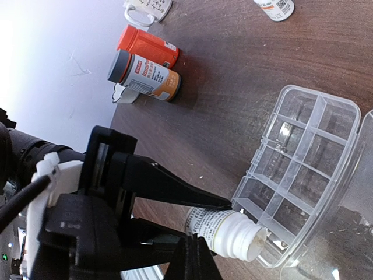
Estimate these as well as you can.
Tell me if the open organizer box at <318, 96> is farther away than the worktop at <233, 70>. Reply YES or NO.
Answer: NO
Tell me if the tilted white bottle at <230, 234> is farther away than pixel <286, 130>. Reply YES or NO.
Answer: NO
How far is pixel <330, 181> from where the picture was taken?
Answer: 11.0 centimeters
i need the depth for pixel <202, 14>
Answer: 31.1 centimeters
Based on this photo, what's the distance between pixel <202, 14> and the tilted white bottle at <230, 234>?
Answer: 34.7 centimeters
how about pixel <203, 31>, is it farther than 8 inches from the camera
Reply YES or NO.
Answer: YES
